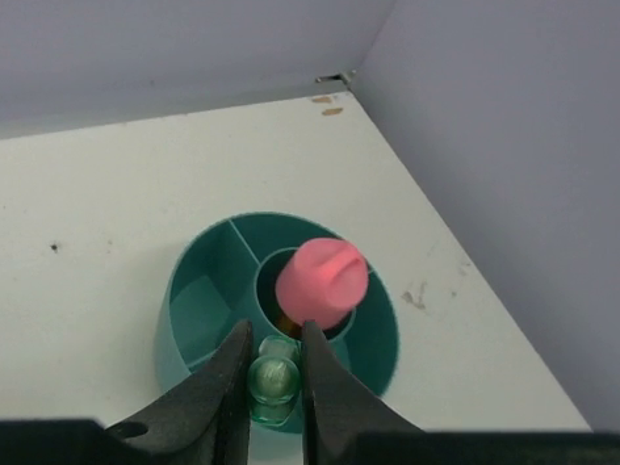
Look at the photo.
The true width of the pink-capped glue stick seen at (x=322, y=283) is 4.0 centimetres.
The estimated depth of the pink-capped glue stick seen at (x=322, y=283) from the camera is 25.2 centimetres.
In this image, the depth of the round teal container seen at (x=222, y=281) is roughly 35.0 centimetres.
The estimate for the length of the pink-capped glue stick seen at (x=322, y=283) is 6.1 centimetres.
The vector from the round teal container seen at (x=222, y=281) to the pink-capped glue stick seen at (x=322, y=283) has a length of 11.8 centimetres.
